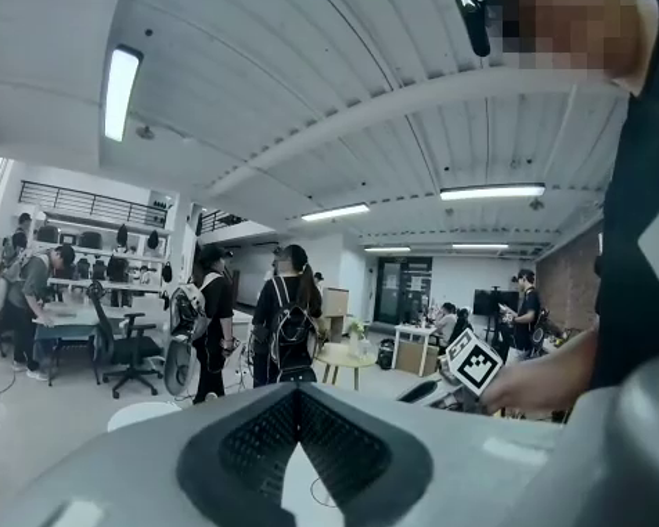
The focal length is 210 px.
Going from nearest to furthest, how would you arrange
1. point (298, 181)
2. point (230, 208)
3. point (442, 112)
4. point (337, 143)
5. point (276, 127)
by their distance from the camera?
point (442, 112), point (276, 127), point (337, 143), point (298, 181), point (230, 208)

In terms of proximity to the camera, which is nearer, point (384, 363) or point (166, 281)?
point (166, 281)

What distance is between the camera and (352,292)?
4.914 m

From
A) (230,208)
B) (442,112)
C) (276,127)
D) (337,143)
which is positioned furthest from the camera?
(230,208)

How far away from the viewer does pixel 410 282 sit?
5063 millimetres

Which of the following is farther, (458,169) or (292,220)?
(292,220)

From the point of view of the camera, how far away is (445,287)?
4.933 meters

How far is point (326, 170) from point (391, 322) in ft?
12.793

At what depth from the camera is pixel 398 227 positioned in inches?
187.36

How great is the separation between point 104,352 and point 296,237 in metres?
4.334

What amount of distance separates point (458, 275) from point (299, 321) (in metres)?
4.884

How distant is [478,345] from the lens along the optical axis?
288mm

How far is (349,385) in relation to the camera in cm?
252.1

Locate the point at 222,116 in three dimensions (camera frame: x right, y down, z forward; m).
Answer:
(-1.014, -1.517, 1.716)

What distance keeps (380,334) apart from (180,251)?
15.371ft

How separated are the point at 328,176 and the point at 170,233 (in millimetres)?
2581

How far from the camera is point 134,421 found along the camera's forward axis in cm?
17.4

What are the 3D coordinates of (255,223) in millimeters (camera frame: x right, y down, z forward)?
(-1682, -951, 4595)

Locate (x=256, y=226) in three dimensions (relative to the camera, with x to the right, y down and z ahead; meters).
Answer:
(-1.641, -0.880, 4.575)

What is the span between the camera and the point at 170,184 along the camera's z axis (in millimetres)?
2774

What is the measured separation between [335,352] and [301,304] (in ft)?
2.271

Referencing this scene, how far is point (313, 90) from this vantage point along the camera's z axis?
4.954ft

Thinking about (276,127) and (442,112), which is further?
(276,127)
